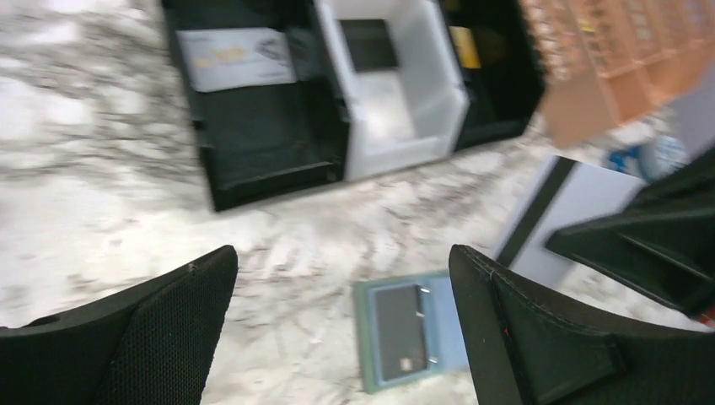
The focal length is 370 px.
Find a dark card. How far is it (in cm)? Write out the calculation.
Position in the image: (399, 329)
Edge pixels: (395, 288), (405, 375)
Size in the image = √((405 - 395)² + (375 - 288)²) = 88 px
Real size ≈ 8.5 cm
Distance from the camera = focal length × real size / size in the image = 370 × 8.5 / 88 = 35.7 cm
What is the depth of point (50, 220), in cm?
27.2
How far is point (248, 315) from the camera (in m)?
0.32
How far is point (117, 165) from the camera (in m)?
0.29
